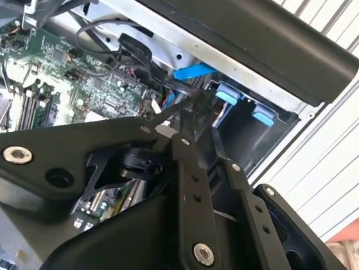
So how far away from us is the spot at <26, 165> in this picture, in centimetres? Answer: 6.8 cm
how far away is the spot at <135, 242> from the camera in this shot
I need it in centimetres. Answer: 6.8 cm
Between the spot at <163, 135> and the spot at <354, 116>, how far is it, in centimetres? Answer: 31.6 cm
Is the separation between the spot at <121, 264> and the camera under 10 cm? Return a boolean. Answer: true
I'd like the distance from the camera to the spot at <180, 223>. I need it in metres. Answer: 0.070 m
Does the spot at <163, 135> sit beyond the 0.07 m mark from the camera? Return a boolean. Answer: true
